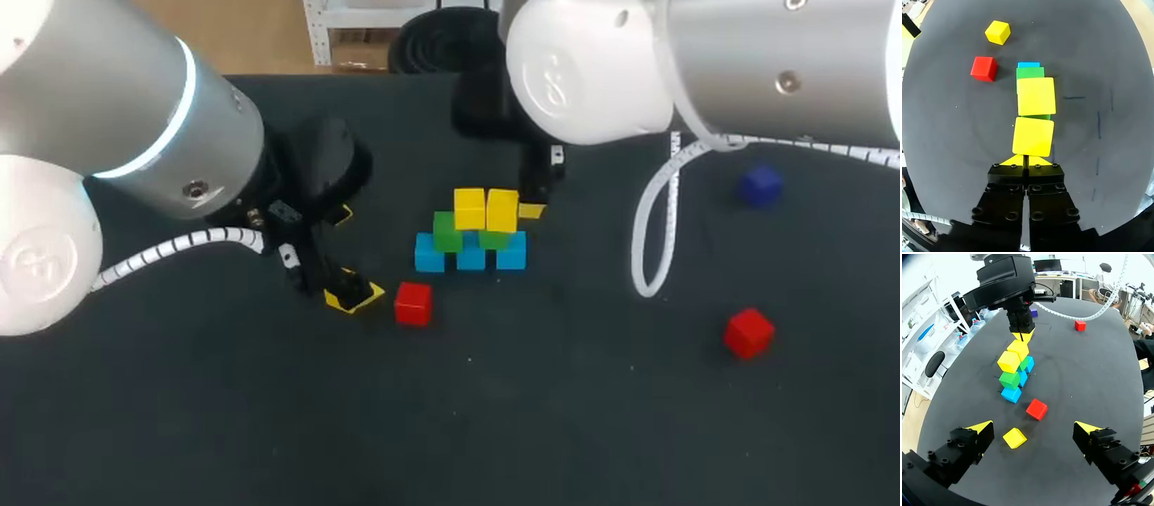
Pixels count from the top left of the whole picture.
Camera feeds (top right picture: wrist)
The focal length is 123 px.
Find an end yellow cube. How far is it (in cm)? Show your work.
Location: (1032, 137)
Endpoints: (1013, 135), (1052, 139)
Apparent size = √((1052 - 1013)² + (139 - 135)²) = 39 px
Physical size ≈ 3.0 cm
Distance = focal length × physical size / apparent size = 123 × 3.0 / 39 = 9.5 cm
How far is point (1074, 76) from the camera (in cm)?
18.6
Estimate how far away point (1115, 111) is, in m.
0.181
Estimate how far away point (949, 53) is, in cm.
19.2
